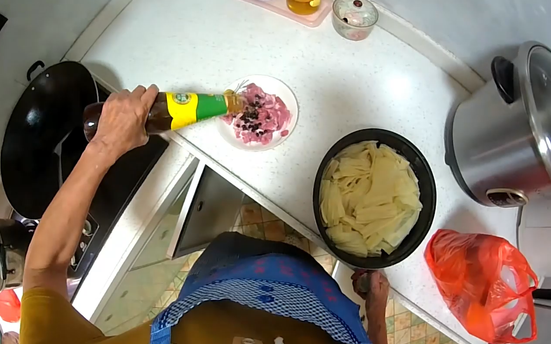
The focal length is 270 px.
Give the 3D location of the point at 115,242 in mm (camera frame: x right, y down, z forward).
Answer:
(-422, 188, 602)

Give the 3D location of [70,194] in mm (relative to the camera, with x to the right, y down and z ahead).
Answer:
(-269, 28, 277)

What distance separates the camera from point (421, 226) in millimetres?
430

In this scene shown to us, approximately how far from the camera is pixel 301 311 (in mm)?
233

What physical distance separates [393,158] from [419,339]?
133.5cm

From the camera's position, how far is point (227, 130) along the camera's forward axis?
564 millimetres

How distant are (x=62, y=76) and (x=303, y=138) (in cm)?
66.2

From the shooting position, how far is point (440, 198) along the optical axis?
527 millimetres

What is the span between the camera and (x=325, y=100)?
581 millimetres

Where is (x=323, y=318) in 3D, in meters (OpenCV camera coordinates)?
(0.051, 0.145, 0.236)

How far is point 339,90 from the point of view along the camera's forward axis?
582 millimetres

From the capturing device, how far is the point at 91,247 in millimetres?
593

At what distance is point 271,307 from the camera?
8.74 inches

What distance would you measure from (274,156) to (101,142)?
345 mm

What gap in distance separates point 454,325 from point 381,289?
30.4 centimetres

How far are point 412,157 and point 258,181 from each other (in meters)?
0.31

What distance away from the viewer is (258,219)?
1333 millimetres

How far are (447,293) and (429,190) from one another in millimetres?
224
